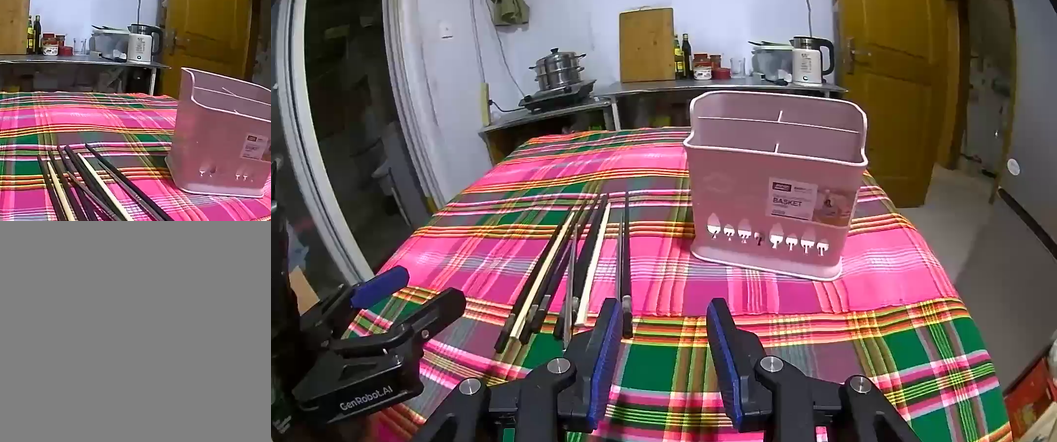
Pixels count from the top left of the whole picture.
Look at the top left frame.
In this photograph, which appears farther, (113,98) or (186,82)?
(113,98)

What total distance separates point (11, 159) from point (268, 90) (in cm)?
39.0

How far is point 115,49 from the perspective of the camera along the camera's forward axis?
165.7cm

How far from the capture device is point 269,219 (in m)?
0.277

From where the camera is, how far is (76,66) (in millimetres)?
1685

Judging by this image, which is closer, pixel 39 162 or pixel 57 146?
pixel 39 162

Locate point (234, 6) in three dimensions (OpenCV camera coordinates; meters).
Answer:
(0.844, -0.863, 1.862)

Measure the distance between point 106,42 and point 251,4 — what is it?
8.293 feet

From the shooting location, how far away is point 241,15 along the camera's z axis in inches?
75.92

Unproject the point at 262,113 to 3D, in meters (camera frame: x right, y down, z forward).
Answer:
(0.186, -0.005, 0.340)

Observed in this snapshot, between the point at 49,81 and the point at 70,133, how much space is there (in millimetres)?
1312

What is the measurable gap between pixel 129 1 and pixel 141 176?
1764mm

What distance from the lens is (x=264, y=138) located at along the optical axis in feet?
0.987

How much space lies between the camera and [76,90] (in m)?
1.710

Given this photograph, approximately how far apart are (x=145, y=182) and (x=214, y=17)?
70.44 inches

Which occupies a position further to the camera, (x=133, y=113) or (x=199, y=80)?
(x=133, y=113)

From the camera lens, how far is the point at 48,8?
157.6 cm

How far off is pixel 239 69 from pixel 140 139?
195.4 centimetres

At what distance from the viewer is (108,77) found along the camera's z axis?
1728 millimetres

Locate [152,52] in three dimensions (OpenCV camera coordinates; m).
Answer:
(0.114, -0.348, 1.537)

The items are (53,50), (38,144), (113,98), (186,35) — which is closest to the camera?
(38,144)

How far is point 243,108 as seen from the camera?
1.096ft

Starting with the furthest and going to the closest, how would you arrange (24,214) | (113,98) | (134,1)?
(134,1) → (113,98) → (24,214)
